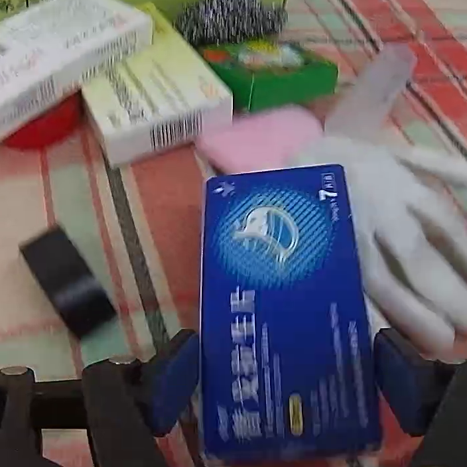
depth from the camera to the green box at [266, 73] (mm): 250
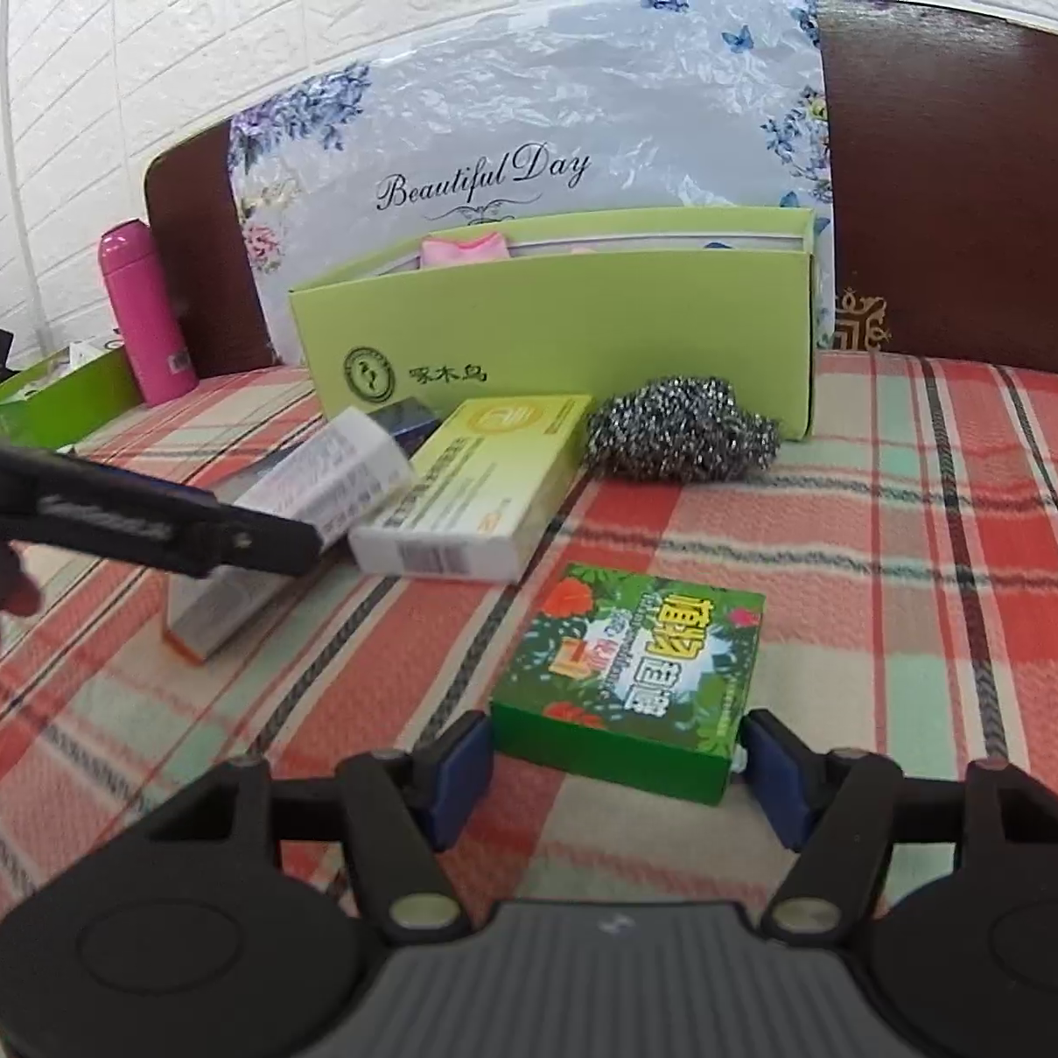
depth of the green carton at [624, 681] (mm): 141
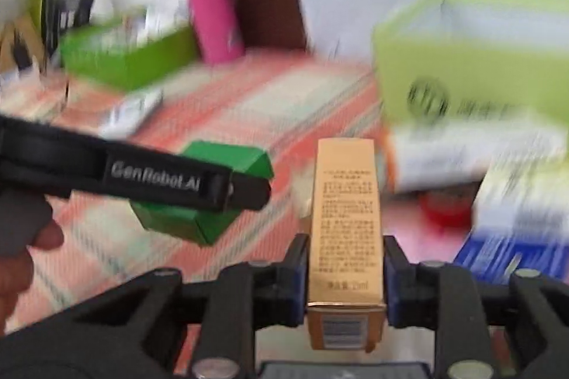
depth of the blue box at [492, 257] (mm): 198
